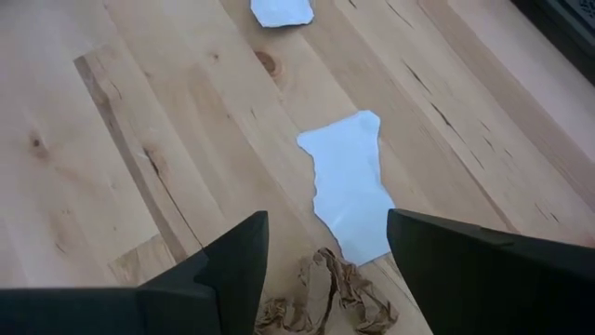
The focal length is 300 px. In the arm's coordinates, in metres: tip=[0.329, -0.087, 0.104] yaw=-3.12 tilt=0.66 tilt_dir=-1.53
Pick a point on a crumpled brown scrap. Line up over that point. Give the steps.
Crumpled brown scrap: pixel (320, 298)
Spot straight below the gripper: (315, 240)
Gap right in the picture ≈ 0.003 m
Gap up in the picture ≈ -0.038 m
Picture right, in the arm's axes = (cos(yaw), sin(yaw)) = (cos(-3.12), sin(-3.12)) = (-1.000, -0.022)
Picture up, in the arm's axes = (-sin(yaw), cos(yaw)) = (0.022, -1.000)
Move = gap right × picture right + gap up × picture up = 0.003 × (-1.000, -0.022) + (-0.038) × (0.022, -1.000) = (-0.004, 0.038) m
Target = tip + move = (0.329, -0.087) + (-0.004, 0.038) = (0.325, -0.049) m
Length of the move = √((-0.004)² + 0.038²) = 0.038 m
Already lined up (within 0.02 m)? 0.038 ≥ 0.02, so no
